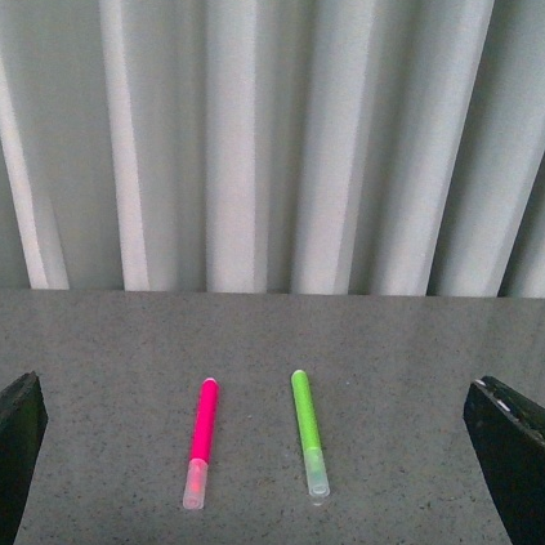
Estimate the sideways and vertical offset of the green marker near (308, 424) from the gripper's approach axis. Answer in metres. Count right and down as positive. [0.080, 0.258]
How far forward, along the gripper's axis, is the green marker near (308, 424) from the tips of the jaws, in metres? 0.238
